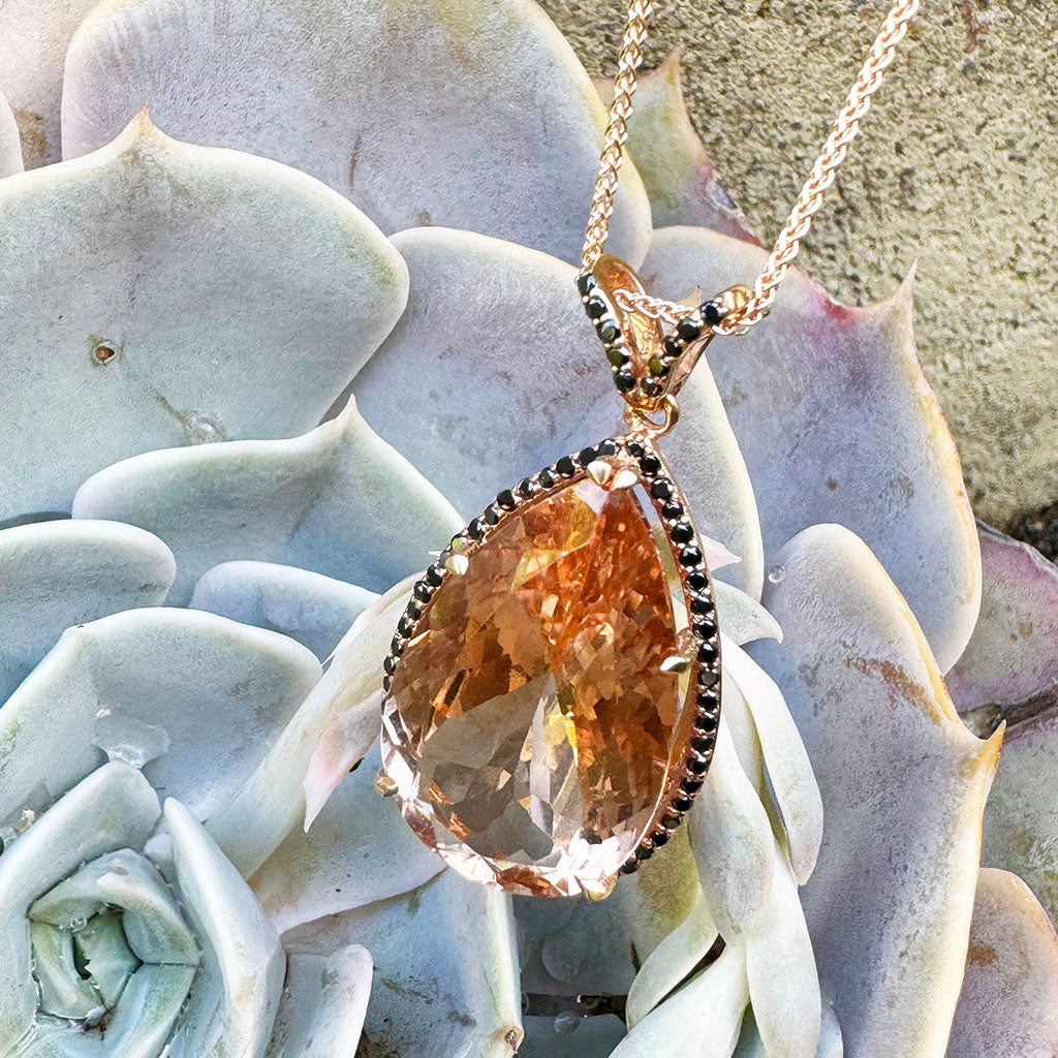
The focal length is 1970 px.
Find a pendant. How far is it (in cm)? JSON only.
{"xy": [560, 665], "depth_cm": 10.7}
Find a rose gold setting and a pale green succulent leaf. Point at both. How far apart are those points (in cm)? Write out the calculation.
Rose gold setting: at (694, 633), depth ≈ 10.2 cm
Pale green succulent leaf: at (840, 428), depth ≈ 11.6 cm
Offset across the image ≈ 1.5 cm
Depth offset = 11.6 - 10.2 = 1.4 cm
Distance = √(offset across the image² + depth offset²) = √(1.5² + 1.4²) = 2.1 cm
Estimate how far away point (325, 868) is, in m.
0.109
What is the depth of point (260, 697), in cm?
11.0
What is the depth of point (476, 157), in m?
0.118
